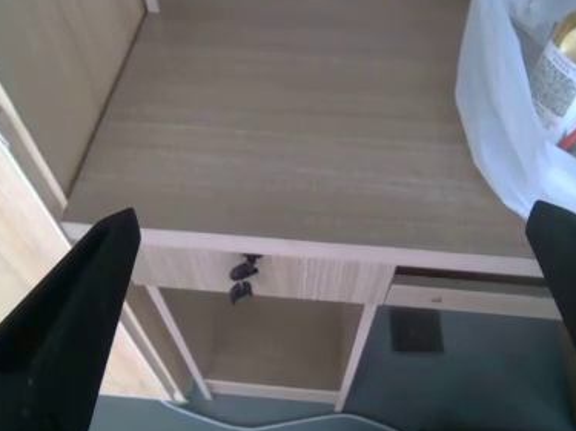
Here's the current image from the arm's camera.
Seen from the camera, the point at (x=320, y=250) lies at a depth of 47 cm.
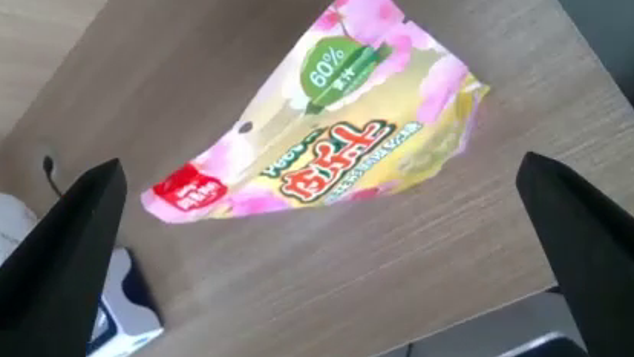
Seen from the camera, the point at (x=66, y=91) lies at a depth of 63 cm.
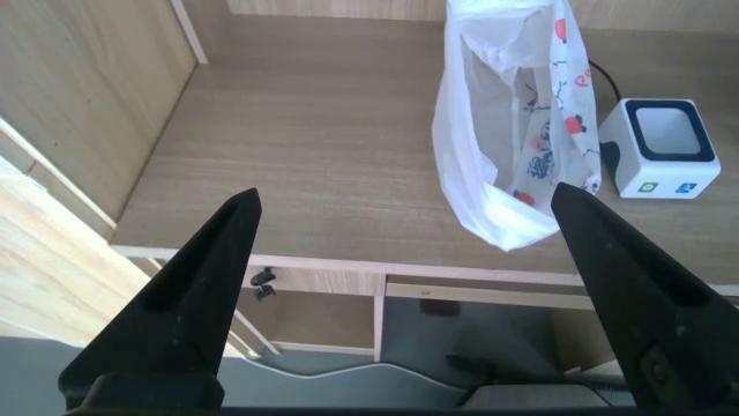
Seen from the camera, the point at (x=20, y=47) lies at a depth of 33 cm.
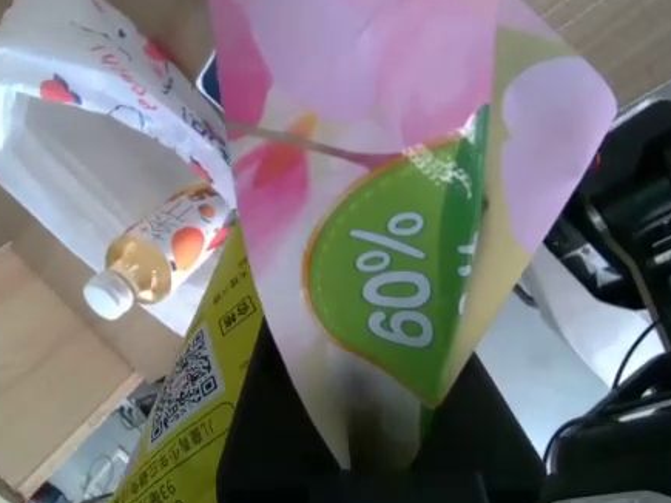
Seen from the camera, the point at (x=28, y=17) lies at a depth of 37 cm.
